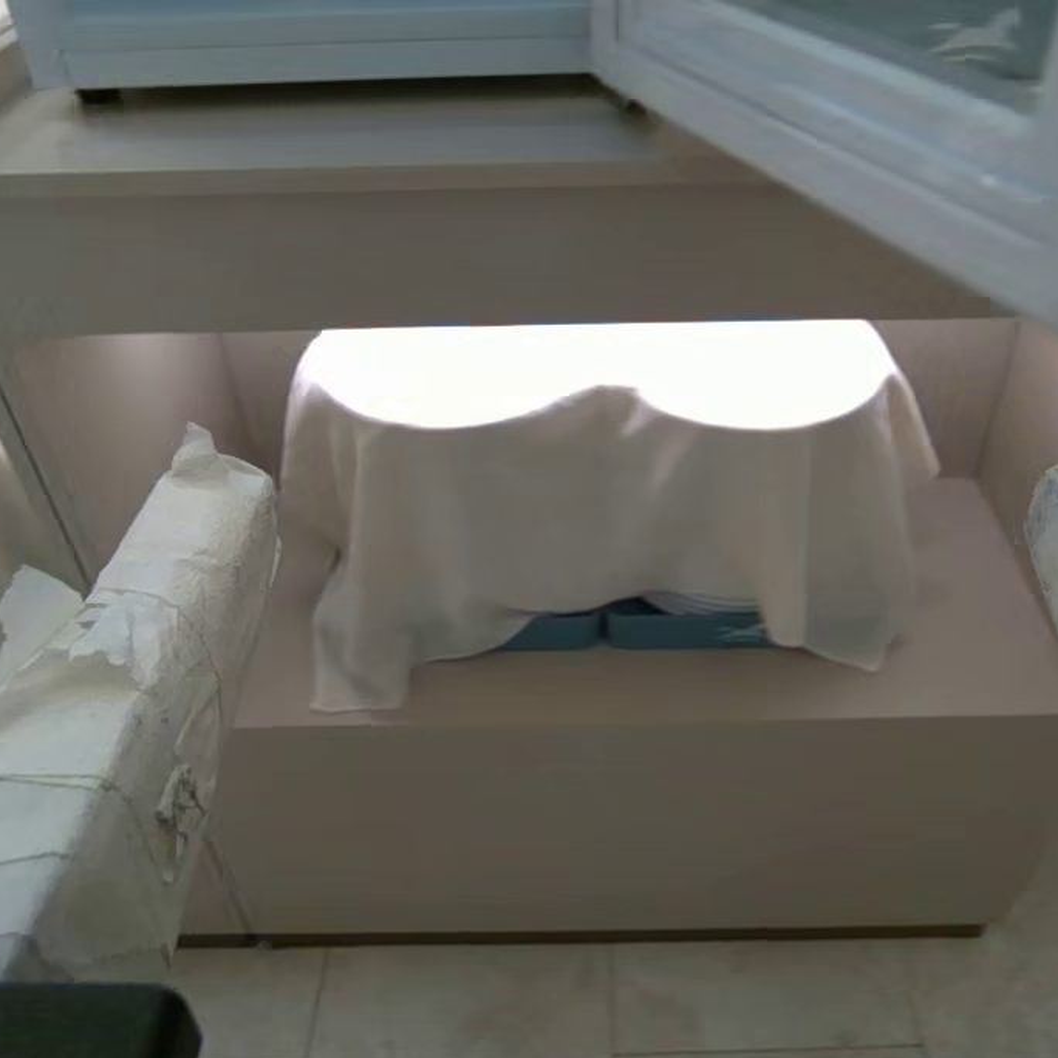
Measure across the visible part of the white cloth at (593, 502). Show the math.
Physical size ≈ 59.2 cm
Edges: (300, 524), (929, 477)
Size in pixels = sqrt((929 - 300)^2 + (524 - 477)^2) = 631 px
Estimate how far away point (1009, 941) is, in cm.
117.6
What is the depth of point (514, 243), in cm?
60.0
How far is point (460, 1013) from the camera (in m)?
1.12
